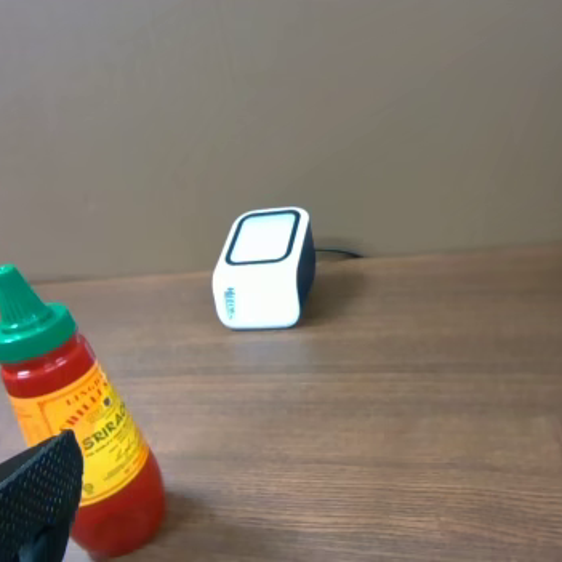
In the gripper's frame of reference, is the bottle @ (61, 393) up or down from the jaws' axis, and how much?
The gripper's vertical error to the bottle @ (61, 393), expressed in its own frame, is 3.7 in down.
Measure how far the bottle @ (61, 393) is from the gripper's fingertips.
The fingertips are 8.7 in from the bottle @ (61, 393).
